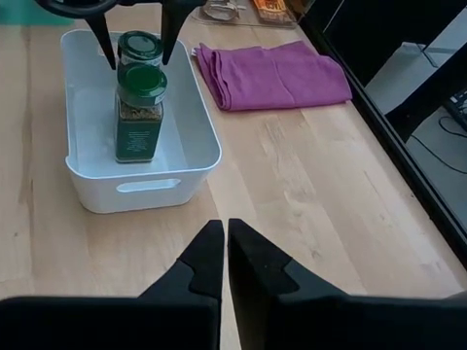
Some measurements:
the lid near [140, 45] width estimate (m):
0.039
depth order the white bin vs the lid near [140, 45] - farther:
white bin
